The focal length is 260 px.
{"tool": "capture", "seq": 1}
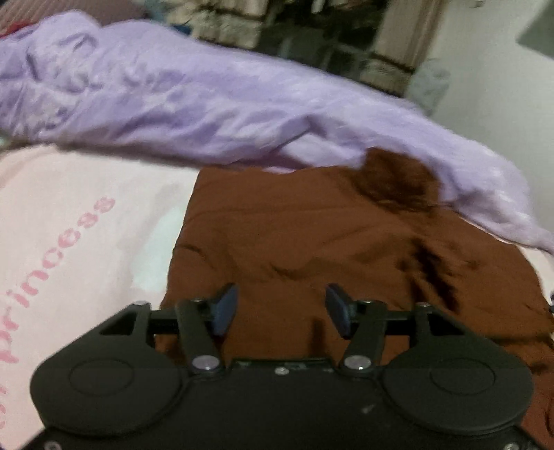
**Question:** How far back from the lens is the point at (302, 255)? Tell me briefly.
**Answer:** Estimated at 21.0 cm.

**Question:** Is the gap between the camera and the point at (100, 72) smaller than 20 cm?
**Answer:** No

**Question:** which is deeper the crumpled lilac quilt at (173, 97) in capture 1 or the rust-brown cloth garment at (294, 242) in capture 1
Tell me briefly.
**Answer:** The crumpled lilac quilt is the more distant one.

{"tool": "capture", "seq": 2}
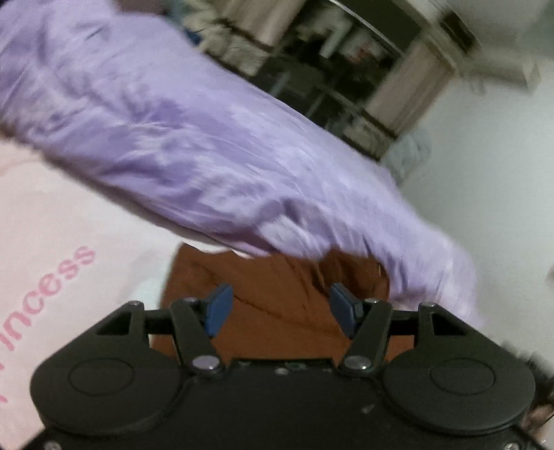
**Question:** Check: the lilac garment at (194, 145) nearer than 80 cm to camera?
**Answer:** Yes

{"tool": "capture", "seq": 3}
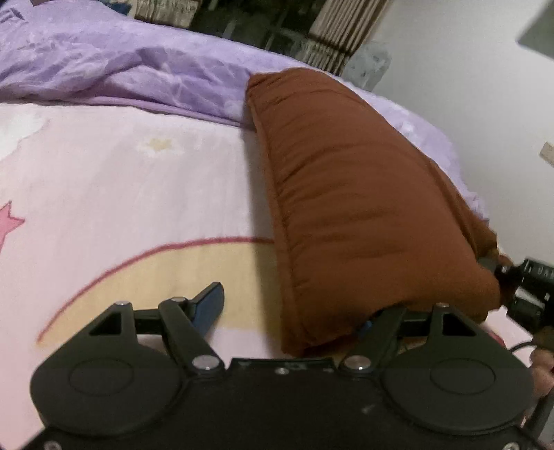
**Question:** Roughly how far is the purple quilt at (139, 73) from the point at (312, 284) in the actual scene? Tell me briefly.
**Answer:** Straight line: 38.9 cm.

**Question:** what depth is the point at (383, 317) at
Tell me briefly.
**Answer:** 8.8 cm or so.

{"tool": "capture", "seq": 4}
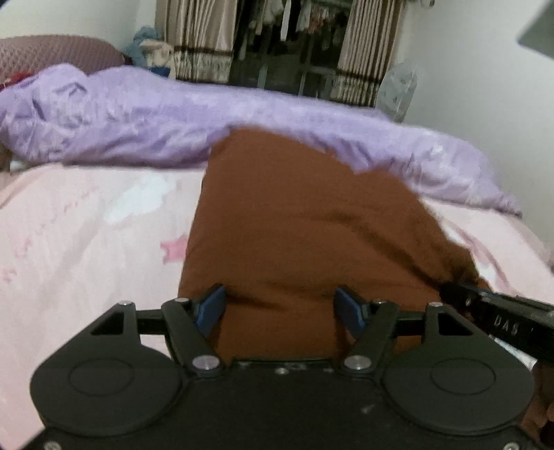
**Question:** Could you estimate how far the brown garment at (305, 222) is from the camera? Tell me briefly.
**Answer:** I'd estimate 19.6 cm.

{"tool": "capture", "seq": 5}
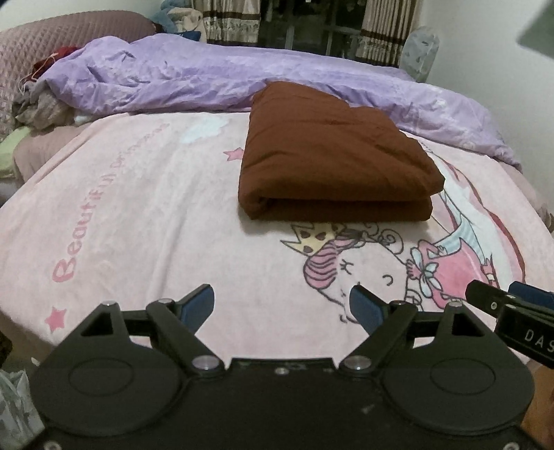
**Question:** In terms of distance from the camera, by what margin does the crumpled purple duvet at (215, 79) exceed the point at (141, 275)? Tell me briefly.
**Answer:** Roughly 40.8 cm.

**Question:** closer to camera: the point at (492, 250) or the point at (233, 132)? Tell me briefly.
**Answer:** The point at (492, 250), I think.

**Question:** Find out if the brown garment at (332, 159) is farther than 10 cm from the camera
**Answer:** Yes

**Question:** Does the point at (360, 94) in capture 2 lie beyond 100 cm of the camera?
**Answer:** Yes

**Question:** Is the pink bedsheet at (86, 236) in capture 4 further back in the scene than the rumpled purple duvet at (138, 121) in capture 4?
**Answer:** No

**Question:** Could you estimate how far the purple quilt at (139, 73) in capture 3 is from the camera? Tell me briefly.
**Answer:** 29.4 cm.

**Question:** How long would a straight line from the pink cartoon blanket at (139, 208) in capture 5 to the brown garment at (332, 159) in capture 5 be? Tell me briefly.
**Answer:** Looks like 28.2 cm.

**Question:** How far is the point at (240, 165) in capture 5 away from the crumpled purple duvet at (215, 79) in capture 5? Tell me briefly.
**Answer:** Roughly 42.2 cm in a straight line.

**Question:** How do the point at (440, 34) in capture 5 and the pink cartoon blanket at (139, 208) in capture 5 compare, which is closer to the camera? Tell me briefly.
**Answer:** The pink cartoon blanket at (139, 208) in capture 5 is in front.

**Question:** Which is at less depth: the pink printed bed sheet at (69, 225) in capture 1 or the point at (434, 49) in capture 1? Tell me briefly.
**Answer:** The pink printed bed sheet at (69, 225) in capture 1 is in front.

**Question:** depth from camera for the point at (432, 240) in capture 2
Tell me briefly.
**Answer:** It's 79.7 cm away.

